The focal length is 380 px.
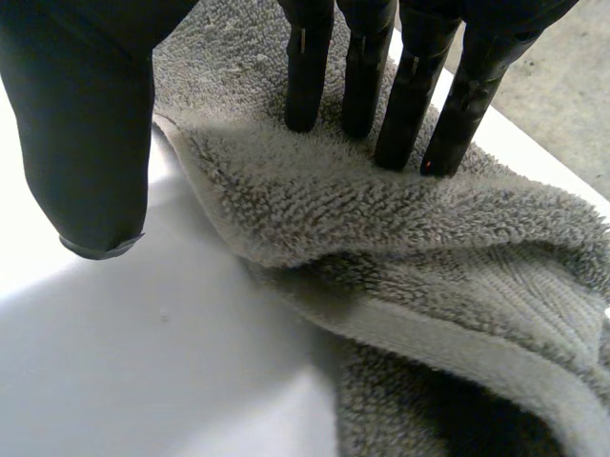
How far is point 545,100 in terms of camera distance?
564mm

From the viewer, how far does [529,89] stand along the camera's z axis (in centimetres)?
57.1

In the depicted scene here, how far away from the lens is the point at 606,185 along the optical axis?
55.4cm

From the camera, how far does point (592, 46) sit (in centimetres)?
51.5

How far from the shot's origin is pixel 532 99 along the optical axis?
0.573m

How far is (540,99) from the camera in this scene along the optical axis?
0.567 meters
